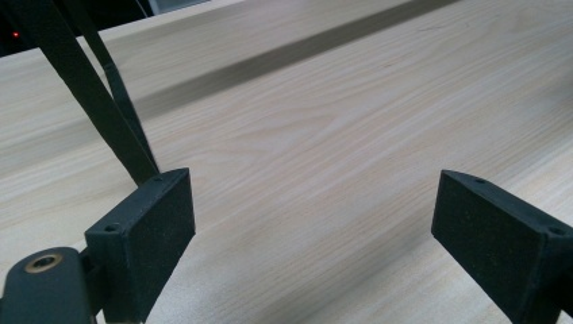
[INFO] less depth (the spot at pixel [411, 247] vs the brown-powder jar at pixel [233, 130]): brown-powder jar not found
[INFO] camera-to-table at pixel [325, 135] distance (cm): 23.2
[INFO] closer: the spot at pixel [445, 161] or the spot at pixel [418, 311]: spot at pixel [418, 311]
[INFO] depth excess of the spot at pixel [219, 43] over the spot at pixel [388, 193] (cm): 15.5
